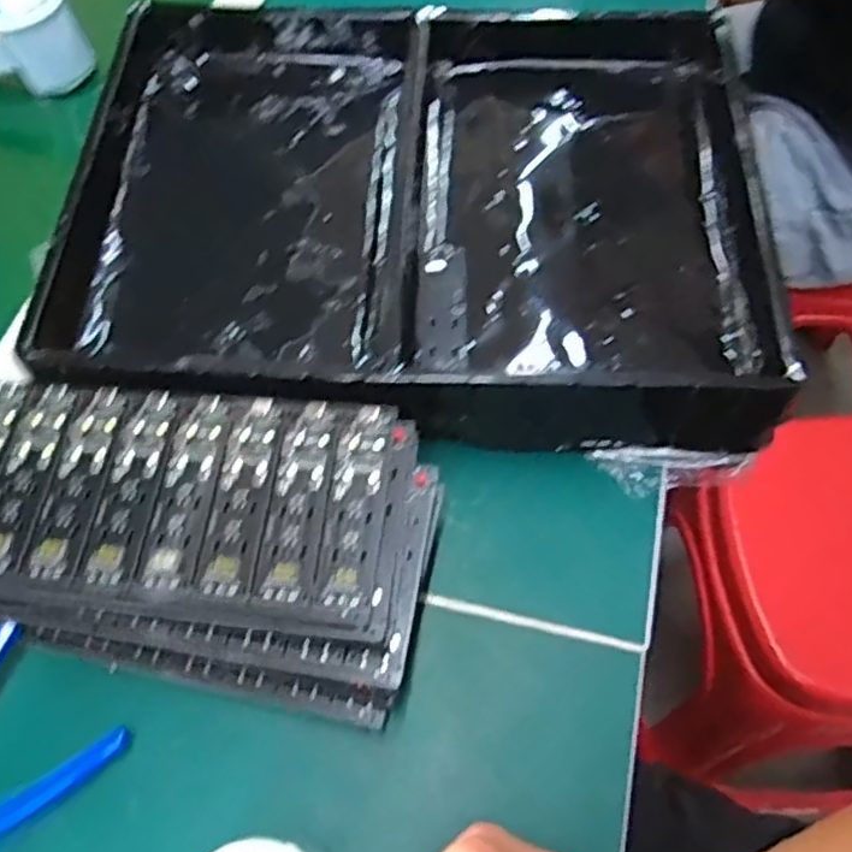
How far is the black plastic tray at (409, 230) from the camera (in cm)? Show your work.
Edge pixels: (24, 318), (793, 333)
True size ≈ 44.8 cm
Size in pixels = √((793 - 24)² + (333 - 318)²) = 769 px
Focal length ≈ 770 px
Depth = focal length · true size / size in pixels = 770 · 44.8 / 769 = 44.9 cm
